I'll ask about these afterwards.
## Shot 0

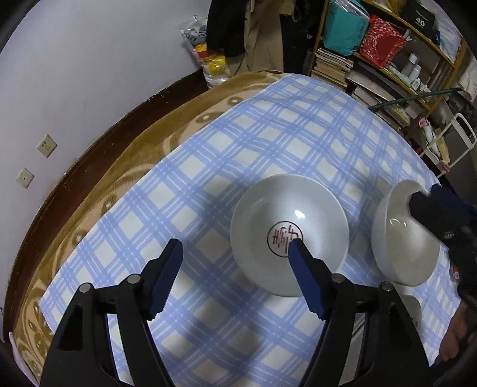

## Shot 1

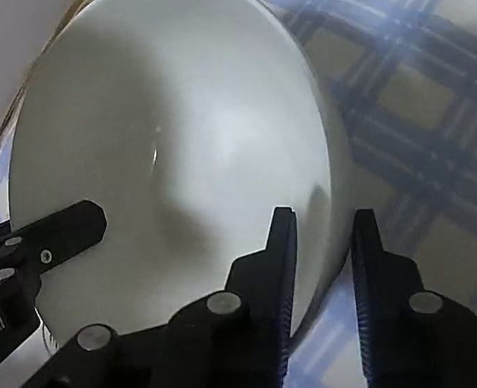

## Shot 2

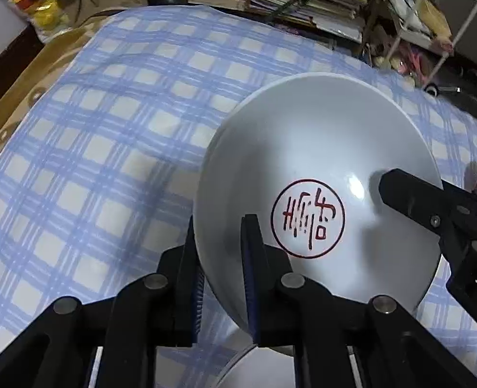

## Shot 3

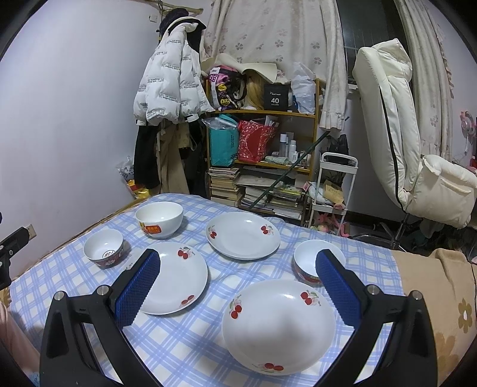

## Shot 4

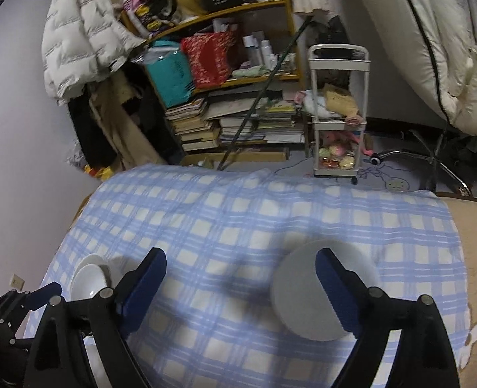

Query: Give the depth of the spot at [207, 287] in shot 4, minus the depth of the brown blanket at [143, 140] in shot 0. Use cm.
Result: -12.1 cm
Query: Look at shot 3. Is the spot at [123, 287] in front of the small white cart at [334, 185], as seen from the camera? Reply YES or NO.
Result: YES
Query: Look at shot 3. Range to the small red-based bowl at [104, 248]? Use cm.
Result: approximately 37.0 cm
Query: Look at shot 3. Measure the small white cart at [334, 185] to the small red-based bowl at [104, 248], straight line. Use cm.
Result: approximately 107.7 cm
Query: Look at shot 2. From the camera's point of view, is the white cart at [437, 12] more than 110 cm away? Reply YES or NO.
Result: NO
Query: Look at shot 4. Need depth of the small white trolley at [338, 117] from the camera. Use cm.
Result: approximately 61.5 cm
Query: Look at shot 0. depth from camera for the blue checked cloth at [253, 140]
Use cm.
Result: approximately 25.9 cm
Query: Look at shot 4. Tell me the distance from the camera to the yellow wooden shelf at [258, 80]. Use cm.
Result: approximately 73.8 cm
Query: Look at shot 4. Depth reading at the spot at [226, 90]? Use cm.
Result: approximately 84.2 cm
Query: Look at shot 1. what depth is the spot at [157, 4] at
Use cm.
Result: approximately 14.0 cm
